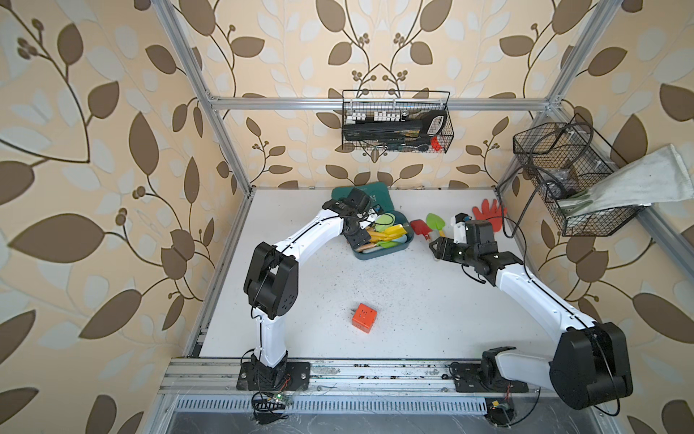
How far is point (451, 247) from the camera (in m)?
0.772
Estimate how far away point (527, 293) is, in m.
0.518
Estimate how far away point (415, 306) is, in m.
0.891
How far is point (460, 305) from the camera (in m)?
0.893
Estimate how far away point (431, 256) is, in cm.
101.2
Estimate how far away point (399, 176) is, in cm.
121.7
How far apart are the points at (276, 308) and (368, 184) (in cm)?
82.7
